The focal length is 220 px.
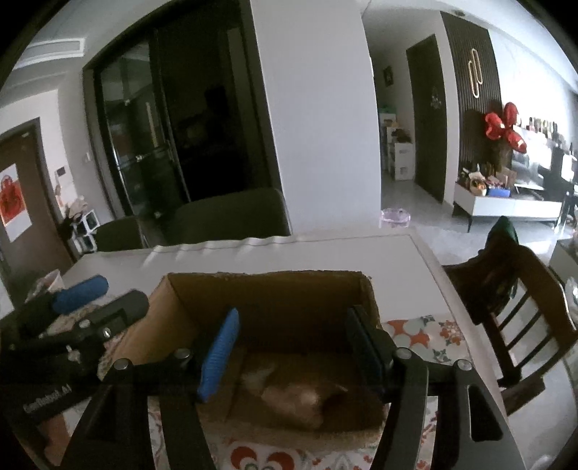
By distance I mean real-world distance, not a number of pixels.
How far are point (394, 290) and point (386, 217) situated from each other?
1.368 meters

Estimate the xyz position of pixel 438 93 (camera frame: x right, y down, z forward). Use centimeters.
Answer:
(170.4, -168.7, 176.8)

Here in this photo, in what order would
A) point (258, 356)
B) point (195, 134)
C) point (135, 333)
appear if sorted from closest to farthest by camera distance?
point (135, 333), point (258, 356), point (195, 134)

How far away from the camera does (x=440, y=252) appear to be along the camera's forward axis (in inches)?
58.58

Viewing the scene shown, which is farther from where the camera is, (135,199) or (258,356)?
(135,199)

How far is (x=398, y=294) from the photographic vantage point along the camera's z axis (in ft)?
1.137

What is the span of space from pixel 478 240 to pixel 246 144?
210.2 cm

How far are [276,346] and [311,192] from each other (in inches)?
44.38

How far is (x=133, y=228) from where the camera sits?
0.702 metres

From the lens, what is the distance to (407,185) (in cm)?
285.5

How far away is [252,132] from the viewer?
4.221ft

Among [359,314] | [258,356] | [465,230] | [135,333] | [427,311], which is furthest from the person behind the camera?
[465,230]

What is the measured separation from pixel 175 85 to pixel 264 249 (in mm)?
1424

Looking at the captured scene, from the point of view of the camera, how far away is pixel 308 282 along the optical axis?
0.686 feet

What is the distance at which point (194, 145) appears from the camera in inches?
54.00

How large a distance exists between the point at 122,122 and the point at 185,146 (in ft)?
2.246

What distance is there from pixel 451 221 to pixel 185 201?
8.046 ft

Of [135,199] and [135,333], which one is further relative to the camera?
[135,199]

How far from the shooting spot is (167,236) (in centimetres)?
174.4

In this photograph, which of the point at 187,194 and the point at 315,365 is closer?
the point at 315,365

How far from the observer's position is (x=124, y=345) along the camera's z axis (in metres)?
0.152

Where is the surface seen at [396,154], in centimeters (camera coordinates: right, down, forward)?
(155.2, -119.9, 285.8)

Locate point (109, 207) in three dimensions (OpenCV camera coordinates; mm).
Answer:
(-1598, -275, 1508)
